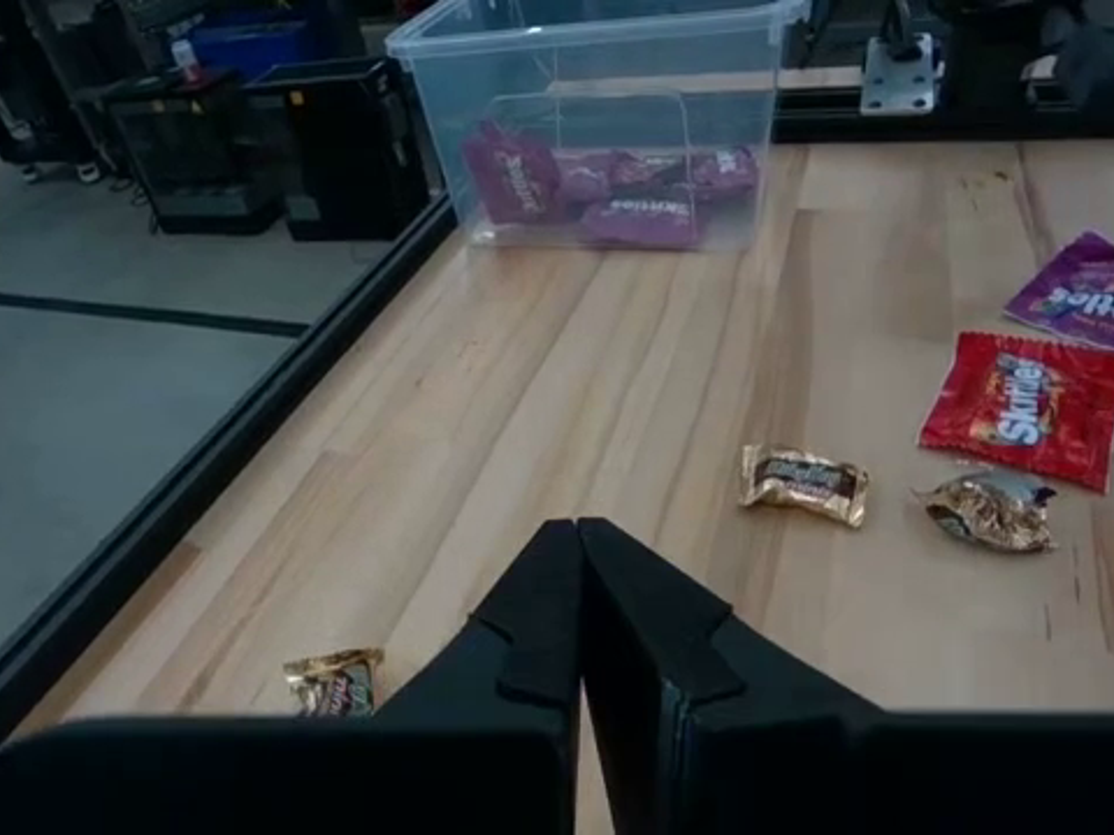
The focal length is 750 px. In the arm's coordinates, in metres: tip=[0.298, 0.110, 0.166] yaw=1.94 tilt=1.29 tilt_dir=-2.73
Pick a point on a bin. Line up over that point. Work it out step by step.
Bin: pixel (595, 96)
Going straight down, the gripper lands: below the picture
Error right in the picture: about 0.042 m
Error up in the picture: about 0.407 m
Picture right, in the arm's axes = (cos(yaw), sin(yaw)) = (cos(1.94), sin(1.94)) = (-0.361, 0.933)
Picture up, in the arm's axes = (-sin(yaw), cos(yaw)) = (-0.933, -0.361)
Move = error right * picture right + error up * picture up = 0.042 * (-0.361, 0.933) + 0.407 * (-0.933, -0.361) = (-0.395, -0.108) m
New position = tip + move = (0.298, 0.110) + (-0.395, -0.108) = (-0.097, 0.002) m
Length of the move = sqrt((-0.395)^2 + (-0.108)^2) = 0.409 m
Lined up before the move (within 0.02 m)? 0.409 >= 0.02, so no
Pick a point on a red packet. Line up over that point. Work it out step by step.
Red packet: pixel (1033, 397)
Going straight down, the gripper lands: below the picture
Error right in the picture: about 0.209 m
Error up in the picture: about 0.198 m
Picture right, in the arm's axes = (cos(yaw), sin(yaw)) = (cos(1.94), sin(1.94)) = (-0.361, 0.933)
Picture up, in the arm's axes = (-sin(yaw), cos(yaw)) = (-0.933, -0.361)
Move = error right * picture right + error up * picture up = 0.209 * (-0.361, 0.933) + 0.198 * (-0.933, -0.361) = (-0.260, 0.124) m
New position = tip + move = (0.298, 0.110) + (-0.260, 0.124) = (0.038, 0.234) m
Length of the move = sqrt((-0.260)^2 + 0.124^2) = 0.288 m
Lined up before the move (within 0.02 m)? 0.288 >= 0.02, so no
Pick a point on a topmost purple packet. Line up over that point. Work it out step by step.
Topmost purple packet: pixel (1094, 300)
Going straight down, the gripper lands: below the picture
Error right in the picture: about 0.278 m
Error up in the picture: about 0.271 m
Picture right, in the arm's axes = (cos(yaw), sin(yaw)) = (cos(1.94), sin(1.94)) = (-0.361, 0.933)
Picture up, in the arm's axes = (-sin(yaw), cos(yaw)) = (-0.933, -0.361)
Move = error right * picture right + error up * picture up = 0.278 * (-0.361, 0.933) + 0.271 * (-0.933, -0.361) = (-0.353, 0.162) m
New position = tip + move = (0.298, 0.110) + (-0.353, 0.162) = (-0.055, 0.272) m
Length of the move = sqrt((-0.353)^2 + 0.162^2) = 0.388 m
Lined up before the move (within 0.02 m)? 0.388 >= 0.02, so no
